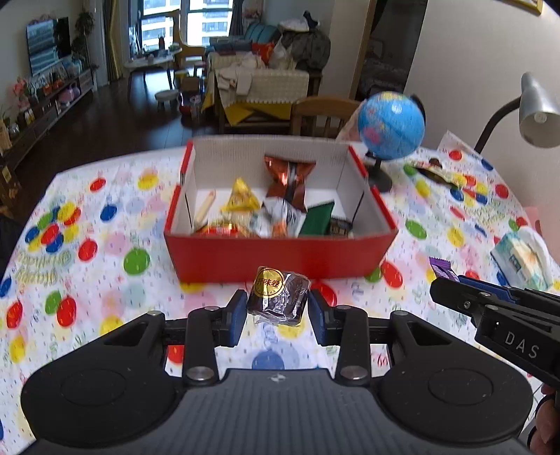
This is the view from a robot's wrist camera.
Query: Judging by depth only, is the crimped copper foil packet at (289,179) nearer to the viewer than the brown chocolate cake roll at (278,296)? Format: JSON
Result: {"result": false}
Query: Say the depth of the red box at (280,257). (Unit: centimetres) Format: JSON
Result: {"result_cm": 31.1}
Query: Estimate the real-world distance between the blue globe at (390,126) and the red box at (280,257). (Unit: centimetres) Format: JSON
Result: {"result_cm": 31.6}
Query: Is the spot at pixel (112,322) nearer to the camera than the flat green bar at (317,219), or the other way round? Format: JSON
Result: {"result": "spot at pixel (112,322)"}
Query: Is it the spot at pixel (443,206) or the yellow pyramid packet at (242,198) that's closer to the camera? Format: JSON
Result: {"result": "yellow pyramid packet at (242,198)"}
Query: Judging from the image, how far is the brown chocolate cake roll at (278,296) from the yellow pyramid packet at (242,198)? (Unit: centimetres) Format: JSON
Result: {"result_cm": 30.7}
Query: Which is closer to the camera if you compare the spot at pixel (366,198) and the spot at pixel (181,264)? Format: JSON
Result: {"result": "spot at pixel (181,264)"}
